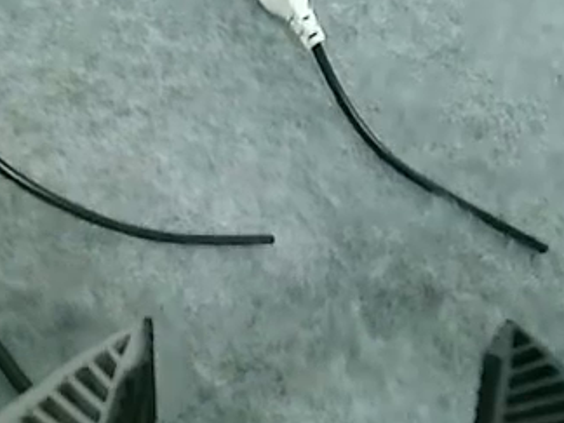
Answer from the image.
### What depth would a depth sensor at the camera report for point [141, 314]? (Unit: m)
It's 0.22 m away.

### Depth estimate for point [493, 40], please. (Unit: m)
Depth: 0.40 m.

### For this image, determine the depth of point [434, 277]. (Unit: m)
Looks like 0.29 m.

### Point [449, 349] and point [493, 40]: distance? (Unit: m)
Just about 0.19 m.

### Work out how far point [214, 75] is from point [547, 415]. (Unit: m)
Roughly 0.21 m.

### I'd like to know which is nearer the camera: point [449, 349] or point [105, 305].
The nearer one is point [105, 305].

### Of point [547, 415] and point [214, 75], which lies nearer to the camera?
Looks like point [547, 415].

